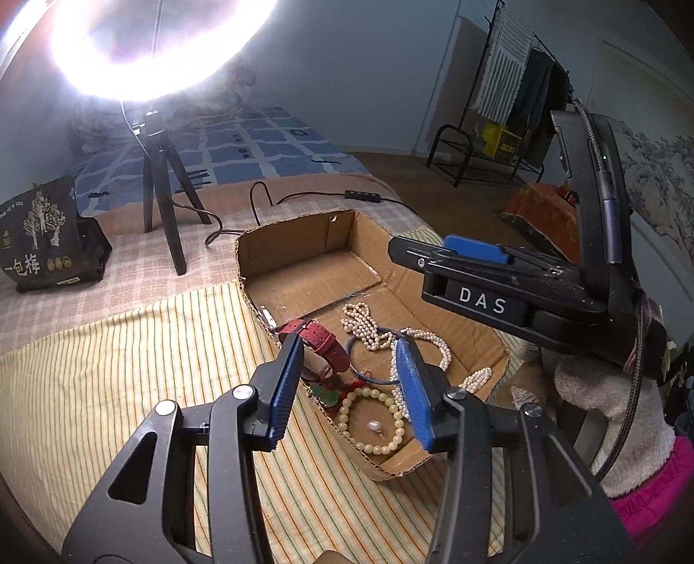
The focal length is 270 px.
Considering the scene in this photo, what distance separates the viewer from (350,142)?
1706 mm

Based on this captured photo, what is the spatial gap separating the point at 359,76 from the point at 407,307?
65.85 inches

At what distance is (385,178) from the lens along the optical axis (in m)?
1.518

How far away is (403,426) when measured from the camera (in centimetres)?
20.3

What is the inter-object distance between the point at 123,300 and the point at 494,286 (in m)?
0.355

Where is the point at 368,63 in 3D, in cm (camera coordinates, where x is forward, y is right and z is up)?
(131.0, 13.5, 133.9)

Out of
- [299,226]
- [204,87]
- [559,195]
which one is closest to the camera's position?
[299,226]

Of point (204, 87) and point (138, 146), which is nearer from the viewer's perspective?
point (138, 146)

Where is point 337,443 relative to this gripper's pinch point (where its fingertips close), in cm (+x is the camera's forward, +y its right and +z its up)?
(6.0, -0.8, -10.7)

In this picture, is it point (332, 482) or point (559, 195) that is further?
point (559, 195)

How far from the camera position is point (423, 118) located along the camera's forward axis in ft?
5.827

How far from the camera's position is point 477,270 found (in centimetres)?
10.2

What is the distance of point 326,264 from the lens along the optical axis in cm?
33.8

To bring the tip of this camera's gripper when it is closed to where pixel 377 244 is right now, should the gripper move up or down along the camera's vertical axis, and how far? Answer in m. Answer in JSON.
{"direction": "up", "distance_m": 0.071}

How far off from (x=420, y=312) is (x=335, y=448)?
177mm

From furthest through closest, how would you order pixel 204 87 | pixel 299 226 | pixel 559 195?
pixel 559 195, pixel 204 87, pixel 299 226

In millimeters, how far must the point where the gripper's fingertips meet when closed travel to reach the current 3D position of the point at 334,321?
149

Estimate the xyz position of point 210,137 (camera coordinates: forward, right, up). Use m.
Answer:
(0.716, -0.454, 0.449)

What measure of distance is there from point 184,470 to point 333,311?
0.788ft

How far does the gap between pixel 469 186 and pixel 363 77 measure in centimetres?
106.8

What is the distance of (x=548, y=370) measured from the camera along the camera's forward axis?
10.8cm

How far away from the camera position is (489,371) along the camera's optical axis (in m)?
0.219

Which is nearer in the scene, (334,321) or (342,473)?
(342,473)

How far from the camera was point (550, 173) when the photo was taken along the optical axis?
7.067 ft

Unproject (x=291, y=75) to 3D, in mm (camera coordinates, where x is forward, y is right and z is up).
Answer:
(1203, -321, 1136)

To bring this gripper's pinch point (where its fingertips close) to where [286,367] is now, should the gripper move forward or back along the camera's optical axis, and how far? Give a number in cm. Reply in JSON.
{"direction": "back", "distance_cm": 3.7}

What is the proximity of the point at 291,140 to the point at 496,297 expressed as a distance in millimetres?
853
